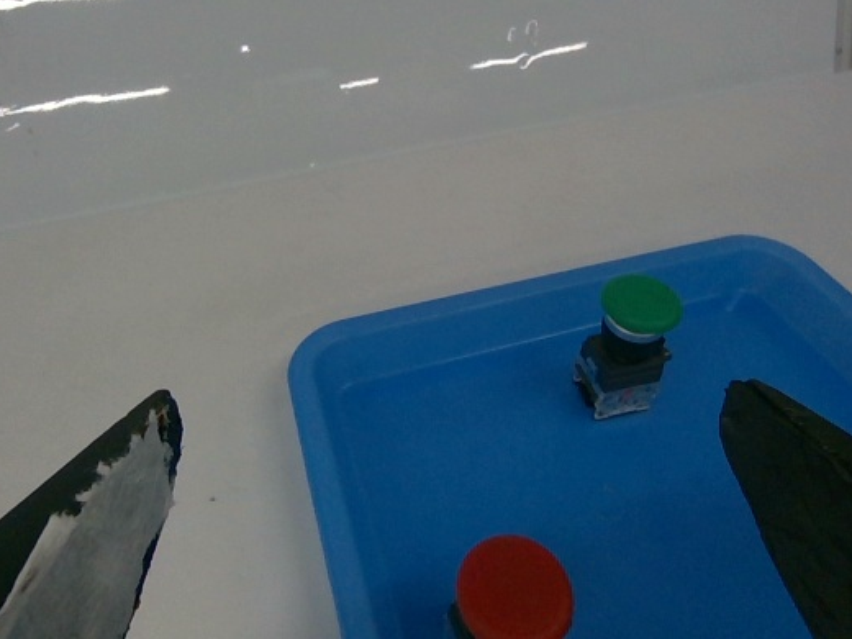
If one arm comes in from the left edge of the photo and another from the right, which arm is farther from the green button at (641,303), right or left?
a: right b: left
b
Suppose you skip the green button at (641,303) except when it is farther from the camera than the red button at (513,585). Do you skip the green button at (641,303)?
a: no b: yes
a
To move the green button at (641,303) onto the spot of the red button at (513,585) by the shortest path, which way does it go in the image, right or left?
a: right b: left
b
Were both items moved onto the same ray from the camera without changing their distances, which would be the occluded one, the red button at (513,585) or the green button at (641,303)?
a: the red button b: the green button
b
